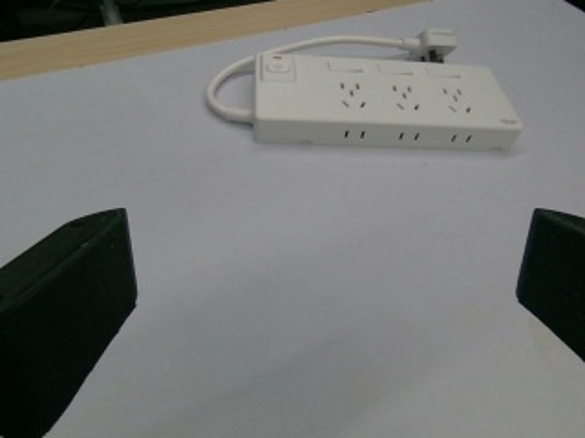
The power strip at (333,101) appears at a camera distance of 31.1 cm.
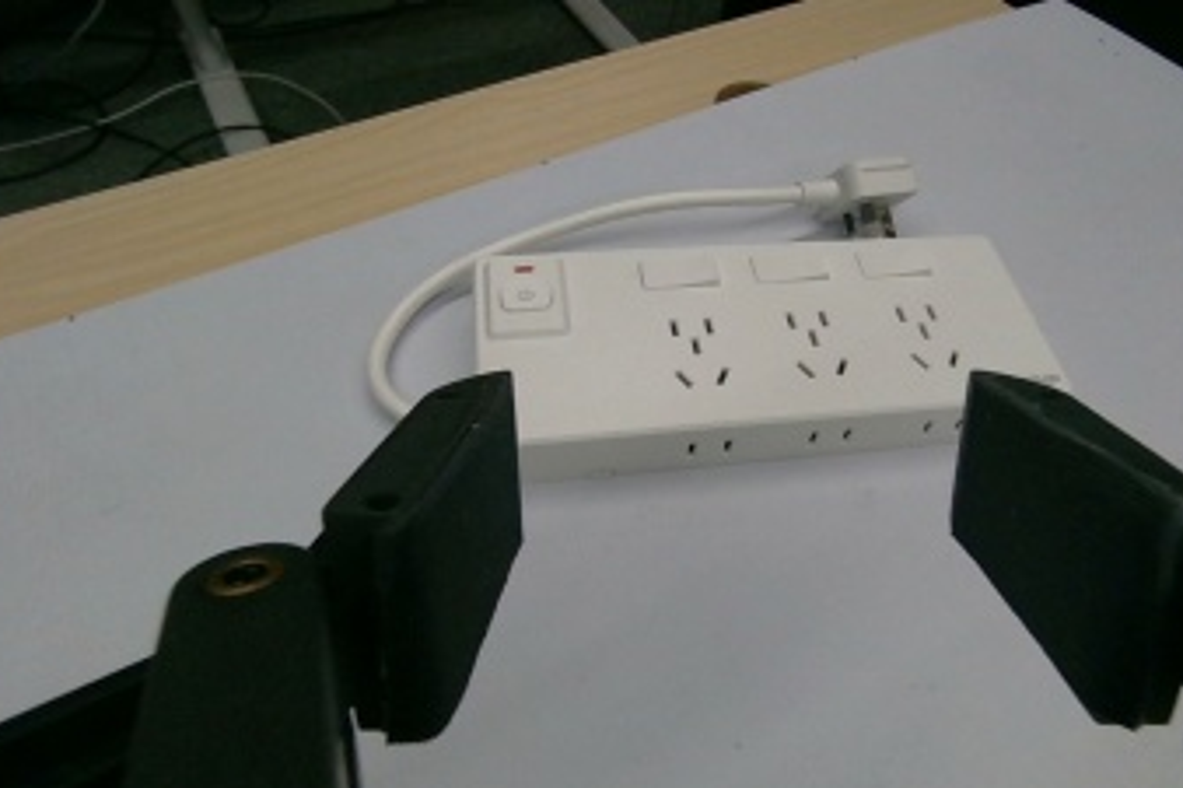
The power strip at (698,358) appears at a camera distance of 27.0 cm.
